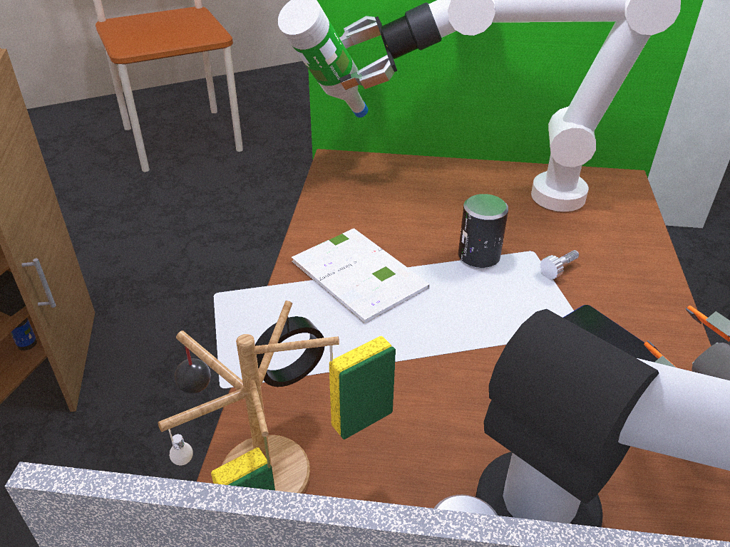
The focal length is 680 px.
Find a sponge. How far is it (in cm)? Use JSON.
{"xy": [361, 386], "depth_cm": 73.0}
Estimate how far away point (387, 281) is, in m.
1.129
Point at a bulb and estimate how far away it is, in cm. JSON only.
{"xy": [180, 451], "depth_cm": 72.2}
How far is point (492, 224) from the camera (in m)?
1.110
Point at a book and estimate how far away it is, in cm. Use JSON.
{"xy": [360, 275], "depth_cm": 114.1}
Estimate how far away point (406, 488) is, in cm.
83.8
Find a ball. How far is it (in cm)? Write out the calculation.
Location: (192, 376)
Edges: (192, 358), (192, 393)
Span in the image = 393 - 358 = 35 px
Physical span ≈ 4.2 cm
Depth = focal length · physical span / span in the image = 680 · 4.2 / 35 = 81.6 cm
